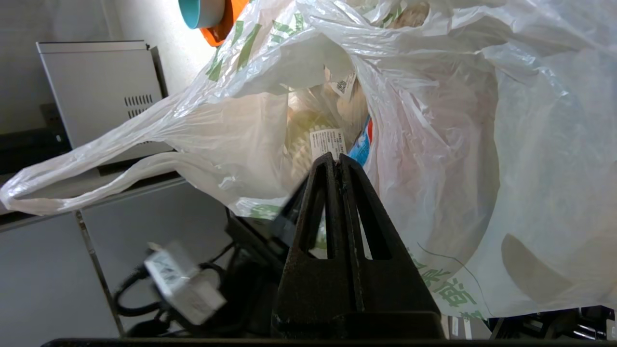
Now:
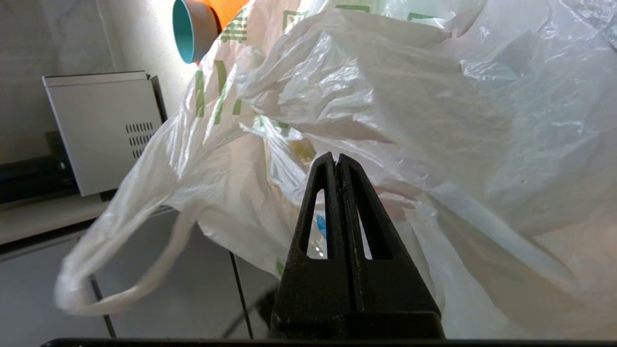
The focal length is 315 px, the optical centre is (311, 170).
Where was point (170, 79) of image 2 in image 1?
[171, 50]
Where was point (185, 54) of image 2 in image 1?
[190, 19]
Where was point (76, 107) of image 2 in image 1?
[73, 76]
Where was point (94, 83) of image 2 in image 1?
[92, 52]
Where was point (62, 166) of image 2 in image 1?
[59, 138]
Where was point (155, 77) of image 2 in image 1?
[155, 48]
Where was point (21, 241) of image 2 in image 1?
[19, 213]
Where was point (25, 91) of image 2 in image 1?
[18, 60]
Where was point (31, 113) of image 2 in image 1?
[24, 84]
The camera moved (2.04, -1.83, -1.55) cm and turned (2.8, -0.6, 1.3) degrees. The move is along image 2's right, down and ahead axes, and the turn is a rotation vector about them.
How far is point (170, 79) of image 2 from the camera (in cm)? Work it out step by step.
Same point in image 1: (171, 50)
Lens distortion: small
Corrected for the turn = (171, 50) rotated by (-2.8, 0.6, -1.3) degrees = (175, 71)
Shift in y = 71 - 79 = -8 px, too small to triangulate
Estimated depth ≈ 83.9 cm
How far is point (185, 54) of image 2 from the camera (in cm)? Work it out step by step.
Same point in image 1: (190, 19)
Lens distortion: small
Corrected for the turn = (190, 19) rotated by (-2.8, 0.6, -1.3) degrees = (193, 41)
Shift in y = 41 - 54 = -13 px
Pixels from centre = 41 - 170 = -129 px
Depth = (focal length * move down - pixels from centre * move ahead) / shift = (315 * (-1.83) - (-129) * (-1.55)) / (-13) = (-576.45 - 199.95) / (-13) = -776.4 / (-13) = 59.7 cm
